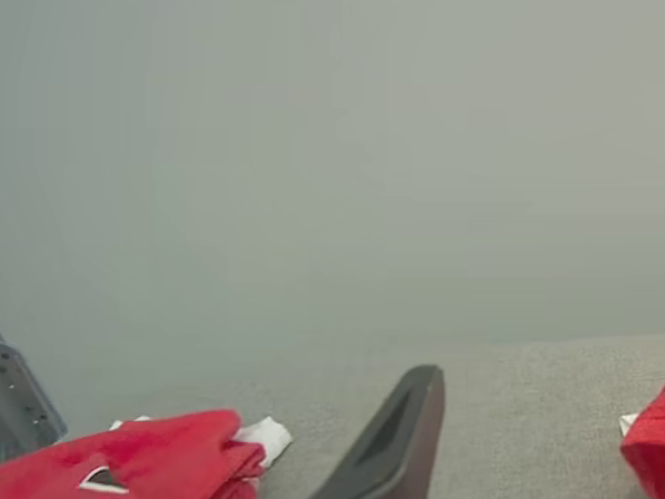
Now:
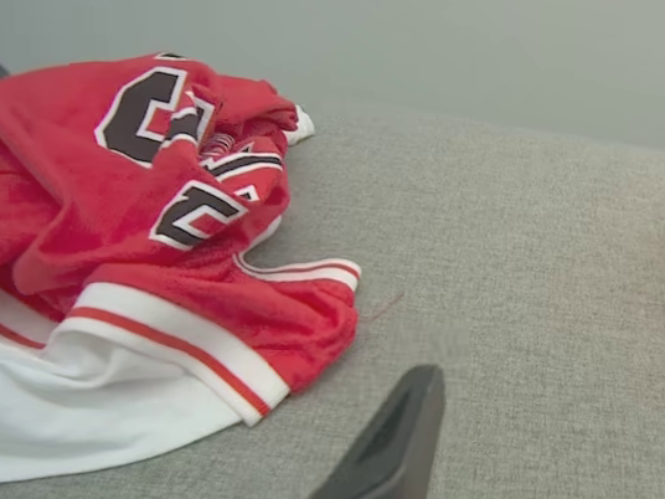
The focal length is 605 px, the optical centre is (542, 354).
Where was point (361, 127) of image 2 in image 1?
[341, 414]
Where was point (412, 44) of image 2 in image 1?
[394, 246]
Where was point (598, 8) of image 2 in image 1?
[571, 175]
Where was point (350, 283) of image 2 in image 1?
out of view
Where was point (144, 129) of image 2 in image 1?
out of view
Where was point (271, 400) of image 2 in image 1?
out of view
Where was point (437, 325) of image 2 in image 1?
out of view
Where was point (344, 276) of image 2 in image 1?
out of view
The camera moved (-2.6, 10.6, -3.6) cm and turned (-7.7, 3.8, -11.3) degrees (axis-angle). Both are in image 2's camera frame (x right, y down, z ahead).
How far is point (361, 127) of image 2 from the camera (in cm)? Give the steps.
Same point in image 1: (341, 414)
Lens distortion: small
Without the rotation = (341, 414) rotated by (7.7, -3.8, 11.3) degrees = (295, 288)
Disparity in y = 288 - 127 = 161 px
Pixels from centre = 288 - 354 = -66 px
Depth = (focal length · move down - pixels from centre · move ahead) / disparity = (605 · 10.6 - (-66) · (-3.6)) / 161 = (6413 - 237.6) / 161 = 6175.4 / 161 = 38.4 cm
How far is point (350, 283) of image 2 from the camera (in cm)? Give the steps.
Same point in image 1: out of view, so can't triangulate
Depth ≈ 23.7 cm
